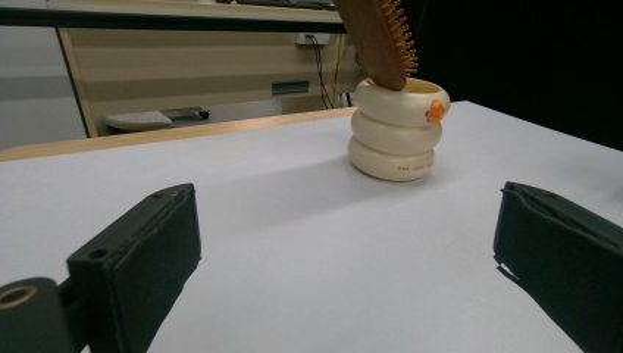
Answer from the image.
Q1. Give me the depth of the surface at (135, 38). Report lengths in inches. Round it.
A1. 47 inches.

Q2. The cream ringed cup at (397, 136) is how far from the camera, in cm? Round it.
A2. The cream ringed cup at (397, 136) sits about 33 centimetres away.

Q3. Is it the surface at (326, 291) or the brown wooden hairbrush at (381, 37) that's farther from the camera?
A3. The brown wooden hairbrush at (381, 37) is further.

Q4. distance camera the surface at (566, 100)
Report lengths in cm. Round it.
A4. I'd say 118 centimetres.

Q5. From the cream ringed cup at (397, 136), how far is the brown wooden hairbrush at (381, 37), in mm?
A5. 99 millimetres or so.

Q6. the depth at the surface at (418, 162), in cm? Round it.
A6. Estimated at 35 centimetres.

